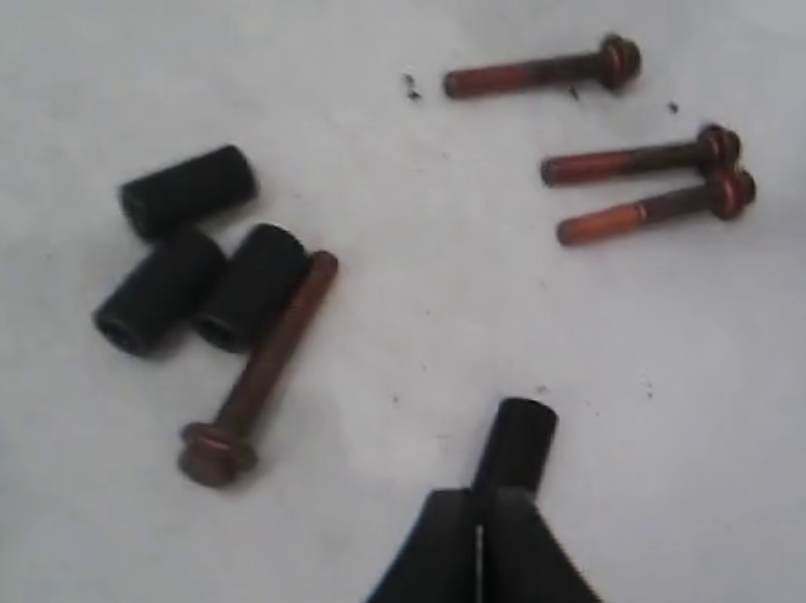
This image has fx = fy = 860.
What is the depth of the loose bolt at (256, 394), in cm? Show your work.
True size: about 6.3 cm
Edge pixels: (194, 482), (323, 303)
Size in the image = sqrt((323 - 194)^2 + (482 - 303)^2) = 221 px
Distance from the camera = focal length * true size / size in the image = 860 * 6.3 / 221 = 24.5 cm
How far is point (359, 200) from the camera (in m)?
0.28
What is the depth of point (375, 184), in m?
0.28
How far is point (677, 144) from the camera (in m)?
0.32
